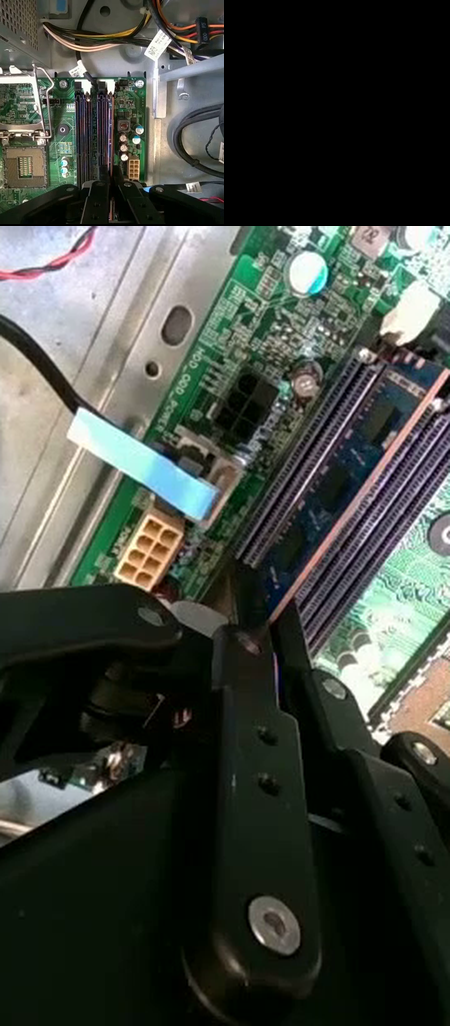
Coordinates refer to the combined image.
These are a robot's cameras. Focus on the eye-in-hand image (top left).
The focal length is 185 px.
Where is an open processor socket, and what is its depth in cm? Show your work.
Pixel: (24, 165)
Opposite edges: (5, 167), (46, 166)
Size in pixels = sqrt((46 - 5)**2 + (167 - 166)**2) = 41 px
True size ~ 4.0 cm
Distance from the camera = focal length * true size / size in pixels = 185 * 4.0 / 41 = 18.0 cm
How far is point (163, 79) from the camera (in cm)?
16.4
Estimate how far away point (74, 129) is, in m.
0.179
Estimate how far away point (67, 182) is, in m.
0.184
